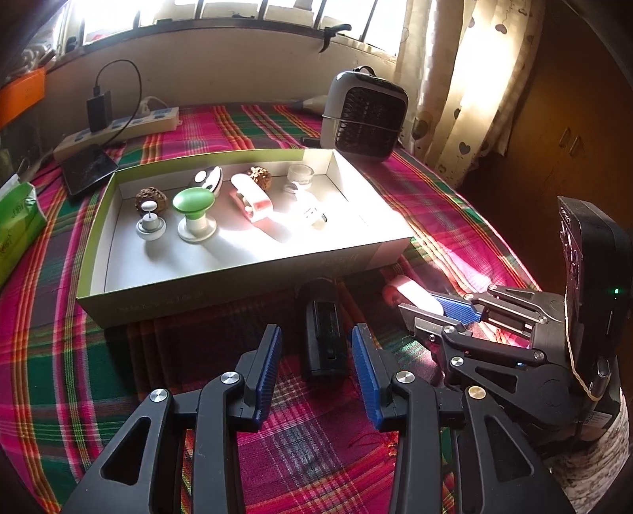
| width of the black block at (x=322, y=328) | 2.1 cm |
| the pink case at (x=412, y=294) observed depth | 16.6 cm |
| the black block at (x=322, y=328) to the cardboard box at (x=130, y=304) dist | 11.3 cm |
